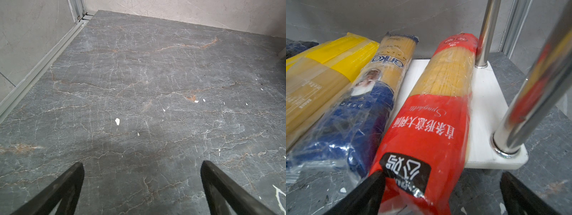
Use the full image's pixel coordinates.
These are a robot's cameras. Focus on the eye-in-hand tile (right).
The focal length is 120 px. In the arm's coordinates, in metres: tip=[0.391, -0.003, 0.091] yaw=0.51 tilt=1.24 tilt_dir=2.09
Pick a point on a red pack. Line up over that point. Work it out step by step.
Red pack: pixel (437, 115)
Spot straight below the gripper: (441, 176)
Gap right in the picture ≈ -0.003 m
Gap up in the picture ≈ 0.037 m
Picture right, in the arm's axes = (cos(yaw), sin(yaw)) = (cos(0.51), sin(0.51)) = (0.873, 0.488)
Picture up, in the arm's axes = (-sin(yaw), cos(yaw)) = (-0.488, 0.873)
Move = gap right * picture right + gap up * picture up = -0.003 * (0.873, 0.488) + 0.037 * (-0.488, 0.873) = (-0.021, 0.031) m
Goal = tip + move = (0.391, -0.003) + (-0.021, 0.031) = (0.370, 0.028) m
Length of the move = sqrt((-0.021)^2 + 0.031^2) = 0.037 m
Lined up before moving (within 0.02 m)? 0.037 >= 0.02, so no
